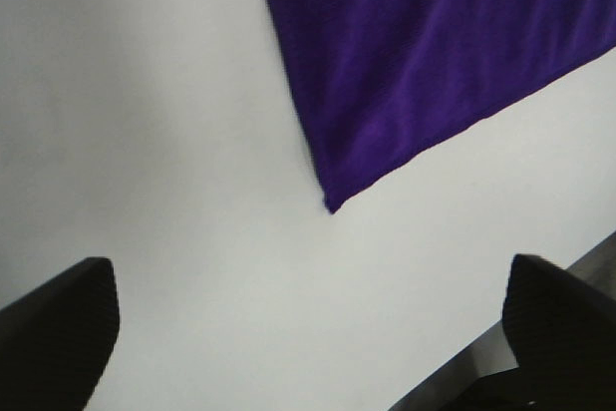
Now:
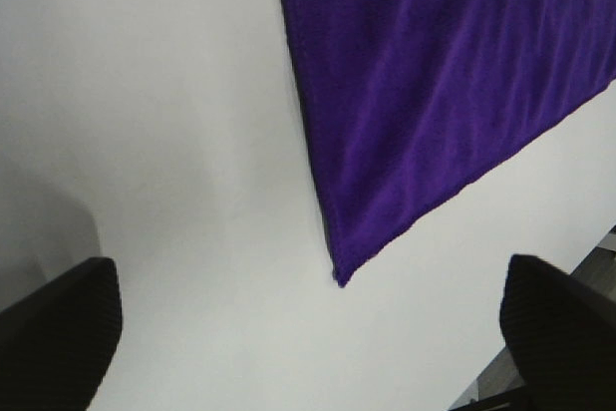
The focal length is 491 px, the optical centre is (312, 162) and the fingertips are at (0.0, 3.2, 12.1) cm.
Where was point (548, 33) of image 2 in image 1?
out of view
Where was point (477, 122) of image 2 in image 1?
[488, 54]
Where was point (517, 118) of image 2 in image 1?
[542, 50]
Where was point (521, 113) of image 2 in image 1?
[548, 44]
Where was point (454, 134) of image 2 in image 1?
[458, 67]
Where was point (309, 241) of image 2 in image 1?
[297, 170]
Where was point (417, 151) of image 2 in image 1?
[412, 84]
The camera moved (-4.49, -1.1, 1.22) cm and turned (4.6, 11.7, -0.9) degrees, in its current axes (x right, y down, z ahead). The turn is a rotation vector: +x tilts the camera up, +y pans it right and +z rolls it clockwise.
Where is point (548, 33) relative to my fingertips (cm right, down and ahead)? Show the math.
Match in image 1: out of view, so can't triangulate
Depth by eye: about 26.8 cm
Right of the camera = (x - centre x) * depth / focal length = (548 - 312) * 26.8 / 491 = 12.9 cm
Down from the camera = (y - centre y) * depth / focal length = (33 - 162) * 26.8 / 491 = -7.0 cm
From the fingertips = (right, down, depth) - fingertips = (12.9, -7.0, 26.8) - (0.0, 3.2, 12.1) = (12.9, -10.2, 14.7) cm
Between the fingers? no
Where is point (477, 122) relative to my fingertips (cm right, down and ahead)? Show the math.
Match in image 1: (488, 54)
Lens distortion: small
Corrected for the turn = (488, 54) rotated by (-4.6, -11.7, 0.9) degrees = (381, 101)
Shift in x = 381 - 477 = -96 px
Pixels from centre = 381 - 312 = 69 px
Depth = (focal length * move right - pixels from centre * move ahead) / shift = (491 * (-4.49) - 69 * 1.22) / (-96) = (-2204.59 - 84.18) / (-96) = -2288.77 / (-96) = 23.8 cm
Right of the camera = (x - centre x) * depth / focal length = (477 - 312) * 23.8 / 491 = 8.0 cm
Down from the camera = (y - centre y) * depth / focal length = (122 - 162) * 23.8 / 491 = -1.9 cm
From the fingertips = (right, down, depth) - fingertips = (8.0, -1.9, 23.8) - (0.0, 3.2, 12.1) = (8.0, -5.1, 11.7) cm
Between the fingers? no
